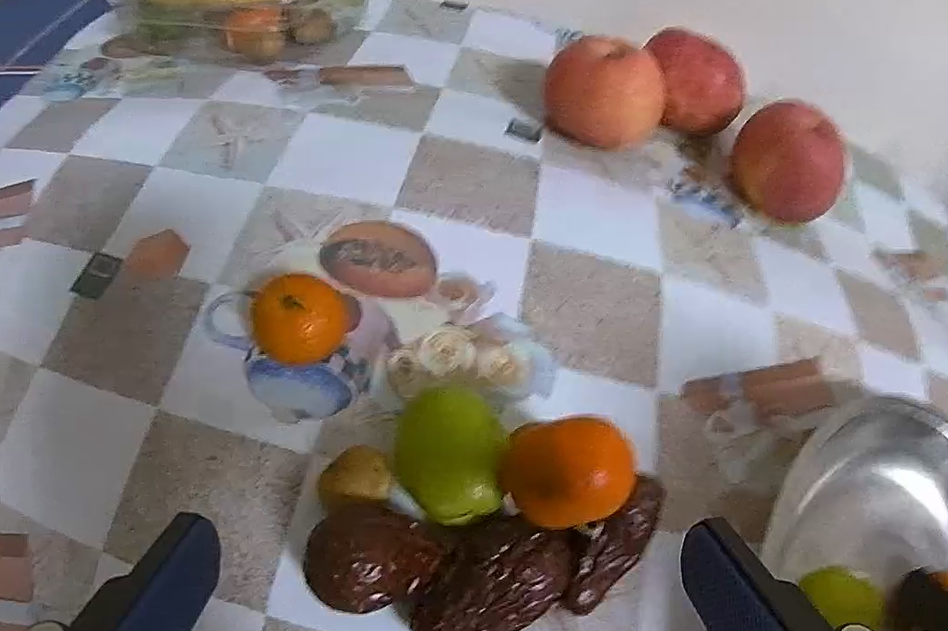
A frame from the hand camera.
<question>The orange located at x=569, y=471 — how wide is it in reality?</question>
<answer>4.1 centimetres</answer>
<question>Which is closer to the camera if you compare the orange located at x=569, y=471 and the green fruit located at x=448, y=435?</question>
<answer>The orange</answer>
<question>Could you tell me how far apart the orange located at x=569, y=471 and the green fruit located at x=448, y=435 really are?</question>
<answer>4.3 centimetres</answer>
